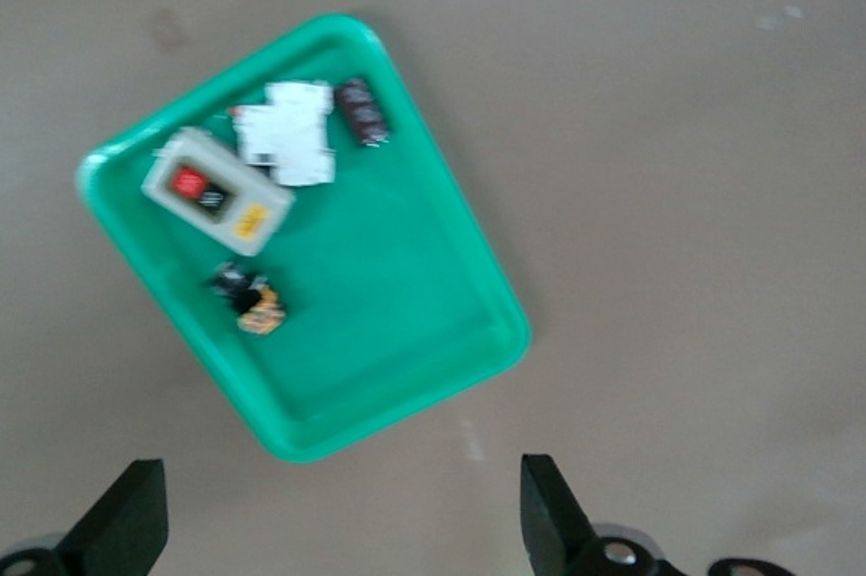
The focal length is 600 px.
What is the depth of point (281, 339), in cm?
54.2
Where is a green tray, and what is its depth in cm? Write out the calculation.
Pixel: (381, 265)
Endpoints: (210, 79), (393, 422)
Size in the image = √((393 − 210)² + (422 − 79)²) = 389 px
True size ≈ 33.1 cm
Distance = focal length × true size / size in the image = 600 × 33.1 / 389 = 51.1 cm
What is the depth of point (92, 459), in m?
0.583
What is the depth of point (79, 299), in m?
0.530
